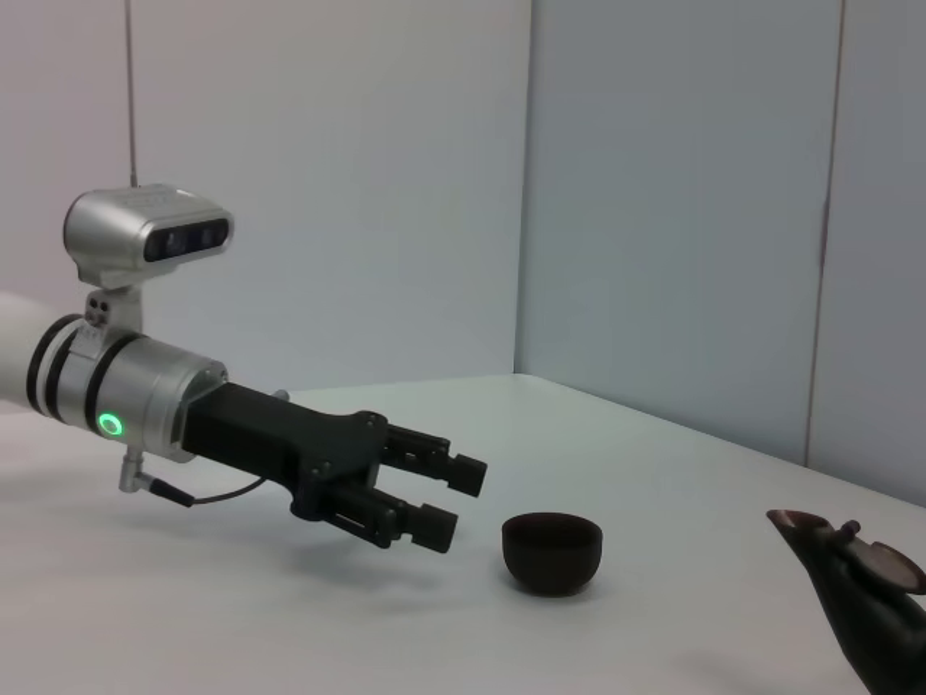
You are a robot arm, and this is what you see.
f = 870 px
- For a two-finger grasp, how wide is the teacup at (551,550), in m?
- It's about 0.047 m across.
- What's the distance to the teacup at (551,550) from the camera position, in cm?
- Its depth is about 41.6 cm.
